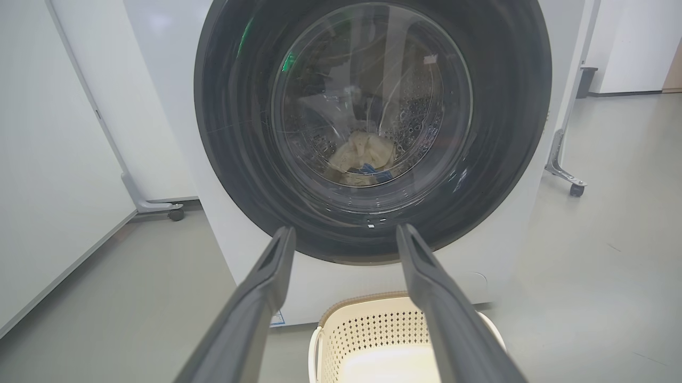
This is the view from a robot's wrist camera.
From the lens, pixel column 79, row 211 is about 76.7 centimeters away.
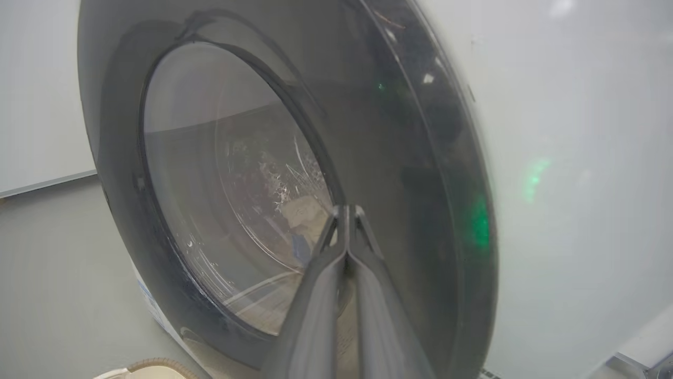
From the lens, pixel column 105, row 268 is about 64.4 centimeters away.
